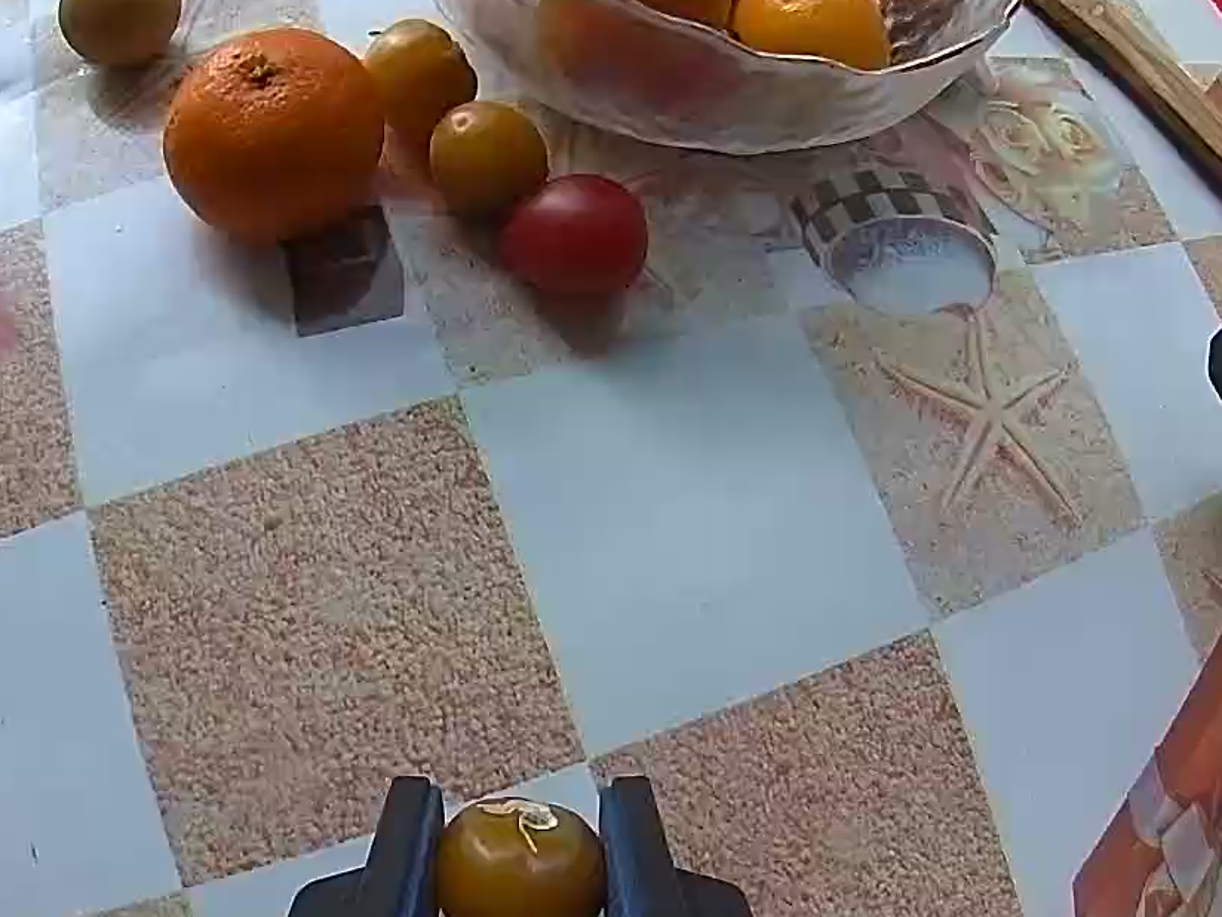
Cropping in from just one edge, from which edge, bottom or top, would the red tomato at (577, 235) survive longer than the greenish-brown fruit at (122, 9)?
top
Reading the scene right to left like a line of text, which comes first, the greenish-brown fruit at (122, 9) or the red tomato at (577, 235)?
the red tomato
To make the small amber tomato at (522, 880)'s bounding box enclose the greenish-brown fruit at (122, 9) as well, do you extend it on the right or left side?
left
